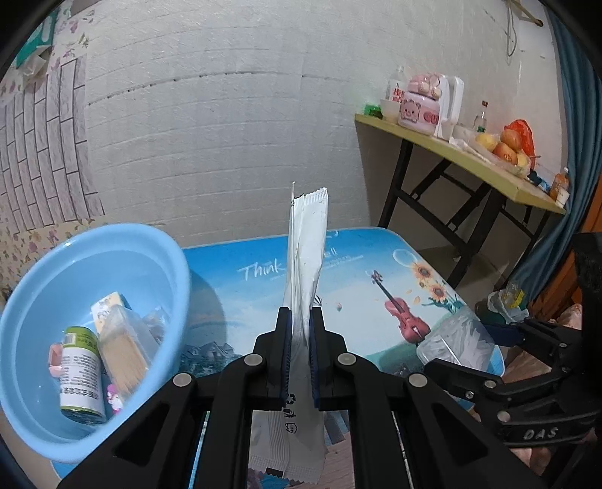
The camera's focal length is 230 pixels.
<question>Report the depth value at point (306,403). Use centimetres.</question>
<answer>About 9.4 cm from the camera.</answer>
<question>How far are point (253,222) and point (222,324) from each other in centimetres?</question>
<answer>Roughly 63.1 cm.</answer>
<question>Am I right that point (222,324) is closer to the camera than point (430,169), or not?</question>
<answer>yes</answer>
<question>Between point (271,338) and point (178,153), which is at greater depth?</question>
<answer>It's point (178,153).</answer>
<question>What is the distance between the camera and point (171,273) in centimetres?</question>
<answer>17.7 cm from the camera.</answer>
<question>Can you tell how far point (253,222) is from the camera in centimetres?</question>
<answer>Point (253,222) sits about 83.2 cm away.</answer>
